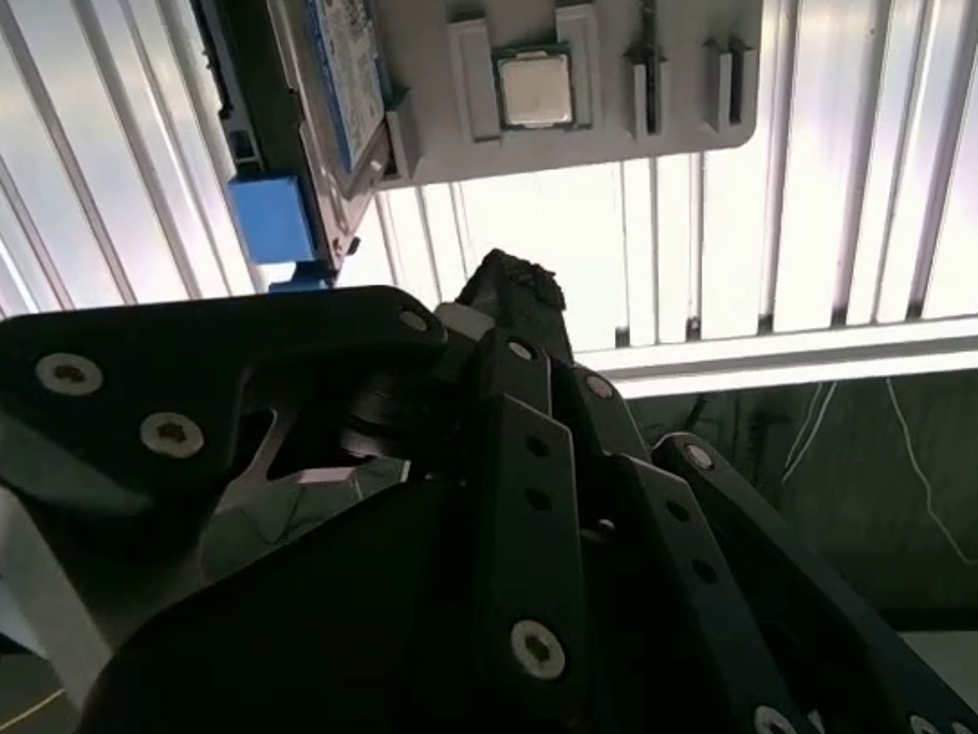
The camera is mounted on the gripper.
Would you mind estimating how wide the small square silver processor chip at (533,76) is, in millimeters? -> 30 millimetres
